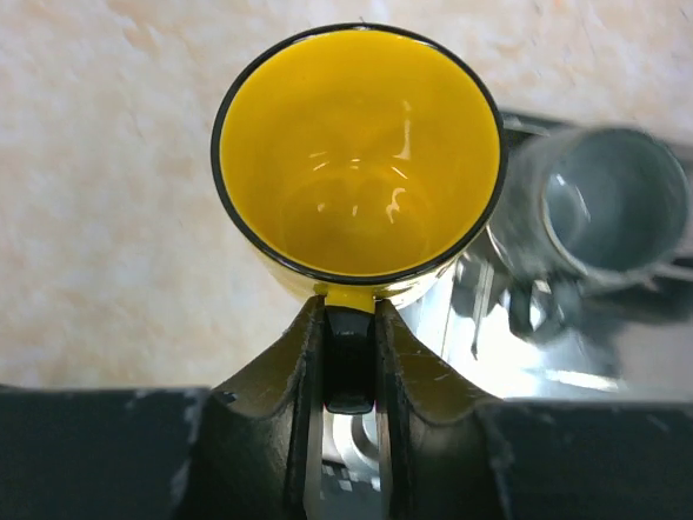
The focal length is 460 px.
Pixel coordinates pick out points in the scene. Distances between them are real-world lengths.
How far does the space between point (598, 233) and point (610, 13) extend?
16.2 centimetres

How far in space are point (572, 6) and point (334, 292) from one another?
310mm

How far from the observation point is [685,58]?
319 millimetres

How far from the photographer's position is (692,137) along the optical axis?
31.9 cm

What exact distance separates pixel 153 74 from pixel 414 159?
22.6 cm

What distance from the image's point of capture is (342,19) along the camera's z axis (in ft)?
1.029

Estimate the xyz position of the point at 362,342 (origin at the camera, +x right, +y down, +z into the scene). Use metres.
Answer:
(0.004, 0.022, 0.125)

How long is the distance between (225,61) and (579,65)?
0.811ft

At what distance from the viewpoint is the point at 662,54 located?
31.9 centimetres

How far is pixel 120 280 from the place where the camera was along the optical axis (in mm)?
310

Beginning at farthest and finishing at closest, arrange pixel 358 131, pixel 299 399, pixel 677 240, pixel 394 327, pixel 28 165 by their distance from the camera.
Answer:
pixel 28 165 > pixel 677 240 > pixel 358 131 > pixel 394 327 > pixel 299 399

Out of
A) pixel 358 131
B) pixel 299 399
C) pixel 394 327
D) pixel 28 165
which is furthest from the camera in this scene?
pixel 28 165

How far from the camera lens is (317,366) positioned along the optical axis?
3.83 inches

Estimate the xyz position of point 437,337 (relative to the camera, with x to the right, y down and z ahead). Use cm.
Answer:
(6.2, 5.2, 31.4)

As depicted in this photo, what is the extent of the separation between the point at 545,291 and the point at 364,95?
0.158m

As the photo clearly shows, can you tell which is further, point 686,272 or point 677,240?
point 686,272

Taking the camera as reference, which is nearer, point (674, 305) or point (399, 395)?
point (399, 395)

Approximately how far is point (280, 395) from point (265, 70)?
104 millimetres

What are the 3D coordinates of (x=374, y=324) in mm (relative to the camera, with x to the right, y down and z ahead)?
(8, 17, 124)

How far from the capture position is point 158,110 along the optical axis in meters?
0.310

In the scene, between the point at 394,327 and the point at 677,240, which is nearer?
the point at 394,327

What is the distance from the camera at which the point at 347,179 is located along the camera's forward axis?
0.613ft

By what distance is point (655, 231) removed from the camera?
243mm
